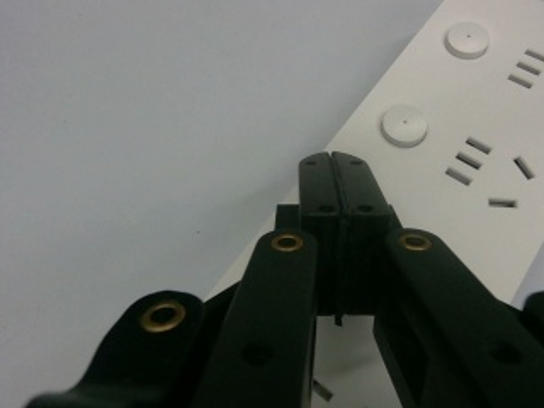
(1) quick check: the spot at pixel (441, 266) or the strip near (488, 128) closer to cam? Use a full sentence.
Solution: Looking at the spot at pixel (441, 266) and the strip near (488, 128), the camera sits closer to the spot at pixel (441, 266).
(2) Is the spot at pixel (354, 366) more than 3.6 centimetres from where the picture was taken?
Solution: yes
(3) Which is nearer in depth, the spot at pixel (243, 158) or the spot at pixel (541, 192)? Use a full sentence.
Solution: The nearer to the camera, of the spot at pixel (243, 158) and the spot at pixel (541, 192), is the spot at pixel (541, 192).
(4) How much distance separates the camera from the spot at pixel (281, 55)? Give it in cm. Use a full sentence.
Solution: The spot at pixel (281, 55) sits 17.4 centimetres from the camera.
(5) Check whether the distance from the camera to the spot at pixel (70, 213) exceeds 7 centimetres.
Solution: yes
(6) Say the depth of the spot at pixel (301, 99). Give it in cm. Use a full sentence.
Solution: The depth of the spot at pixel (301, 99) is 16.3 centimetres.
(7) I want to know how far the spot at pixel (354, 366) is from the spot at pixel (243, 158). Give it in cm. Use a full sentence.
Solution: Measured point to point, the spot at pixel (354, 366) and the spot at pixel (243, 158) are 9.6 centimetres apart.
